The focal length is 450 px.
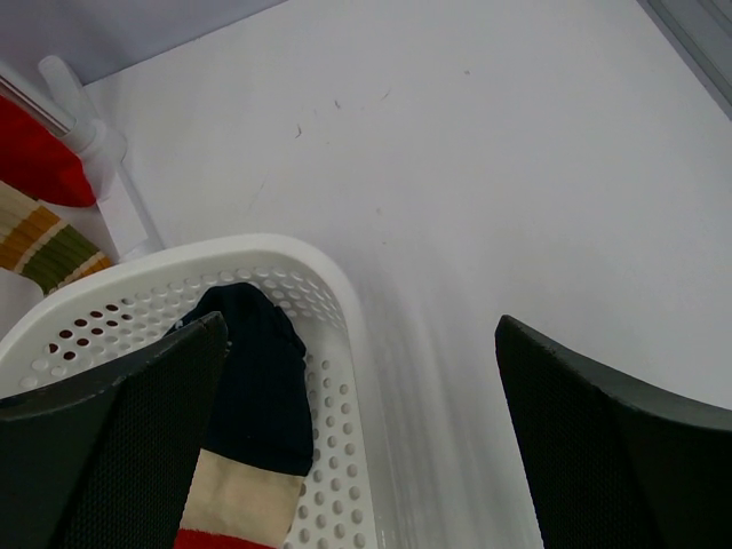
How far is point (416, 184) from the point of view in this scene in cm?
33.5

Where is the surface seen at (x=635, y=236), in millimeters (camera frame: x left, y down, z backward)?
(-164, -23, -273)

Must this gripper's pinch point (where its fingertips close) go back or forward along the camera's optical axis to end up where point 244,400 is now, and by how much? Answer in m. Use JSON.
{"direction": "forward", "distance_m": 0.088}

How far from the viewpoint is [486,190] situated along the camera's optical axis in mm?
316

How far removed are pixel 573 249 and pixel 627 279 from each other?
0.035 m

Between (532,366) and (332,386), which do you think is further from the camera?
(332,386)

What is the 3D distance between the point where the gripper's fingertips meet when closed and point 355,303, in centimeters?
5.8

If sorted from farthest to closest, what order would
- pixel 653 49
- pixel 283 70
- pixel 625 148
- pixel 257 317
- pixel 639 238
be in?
pixel 283 70 → pixel 653 49 → pixel 625 148 → pixel 639 238 → pixel 257 317

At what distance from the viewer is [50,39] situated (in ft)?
1.663

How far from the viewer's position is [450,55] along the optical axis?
15.07 inches

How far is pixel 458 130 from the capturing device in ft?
1.135

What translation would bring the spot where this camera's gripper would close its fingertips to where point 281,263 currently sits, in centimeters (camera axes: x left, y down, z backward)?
(4.3, -2.4, -9.3)

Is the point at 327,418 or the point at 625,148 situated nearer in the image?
the point at 327,418

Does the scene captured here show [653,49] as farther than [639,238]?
Yes

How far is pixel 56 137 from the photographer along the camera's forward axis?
1.285ft

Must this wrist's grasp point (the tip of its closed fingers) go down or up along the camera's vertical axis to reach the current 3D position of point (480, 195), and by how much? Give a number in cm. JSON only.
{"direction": "up", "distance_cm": 7.4}

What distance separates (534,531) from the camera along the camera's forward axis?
223 mm

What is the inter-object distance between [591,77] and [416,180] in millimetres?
152

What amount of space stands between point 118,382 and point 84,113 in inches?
18.42

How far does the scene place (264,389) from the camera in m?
0.241

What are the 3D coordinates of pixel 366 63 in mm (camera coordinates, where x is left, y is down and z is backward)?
(1, -193, -408)

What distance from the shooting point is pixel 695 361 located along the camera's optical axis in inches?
9.26

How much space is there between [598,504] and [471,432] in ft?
0.568

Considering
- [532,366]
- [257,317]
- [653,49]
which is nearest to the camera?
[532,366]

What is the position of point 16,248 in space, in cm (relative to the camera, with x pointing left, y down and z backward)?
(28.1, -2.0, -35.4)

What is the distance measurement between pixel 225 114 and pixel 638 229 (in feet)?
1.204

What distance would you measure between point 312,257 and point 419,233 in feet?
0.369
